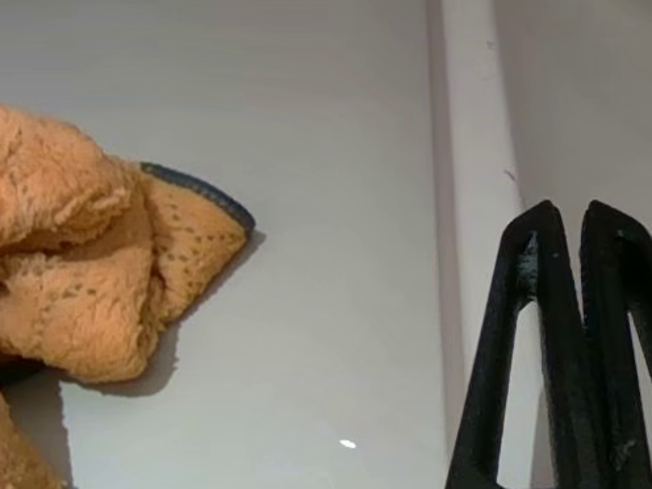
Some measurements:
how far is the point at (170, 343) from the counter located at (274, 113) in real life
=> Approximately 11 cm.
depth from camera for the counter located at (274, 113)
=> Depth: 33 cm.
Need to know if the point at (170, 343) is further from the camera than the point at (607, 4).
=> No.
Looking at this photo, what's the depth of the point at (108, 304)?
=> Maybe 24 cm.
Looking at this photo, is the point at (644, 126) farther from the camera than the point at (128, 264)?
=> Yes.
From the camera's point of view, is the point at (334, 147) more than 20 cm away?
=> Yes.
camera to the point at (158, 309) distance pls
=> It's about 26 cm away.
